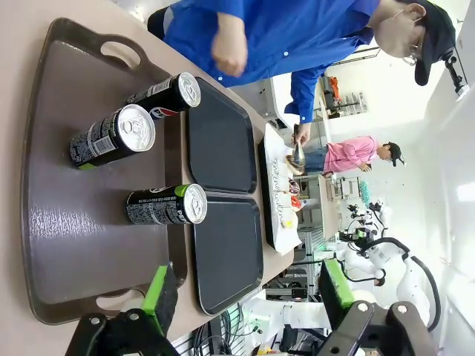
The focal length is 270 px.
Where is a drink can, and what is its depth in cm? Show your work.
Position in the image: (179, 204)
Edges: (165, 187), (166, 223)
Span in the image = sqrt((166 - 165)^2 + (223 - 187)^2) = 36 px
Real span ≈ 4.7 cm
Depth = focal length * real span / span in the image = 270 * 4.7 / 36 = 35.2 cm
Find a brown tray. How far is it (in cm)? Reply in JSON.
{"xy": [84, 255], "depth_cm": 29.8}
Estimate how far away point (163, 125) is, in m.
0.469
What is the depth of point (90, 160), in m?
0.281
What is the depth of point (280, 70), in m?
0.731
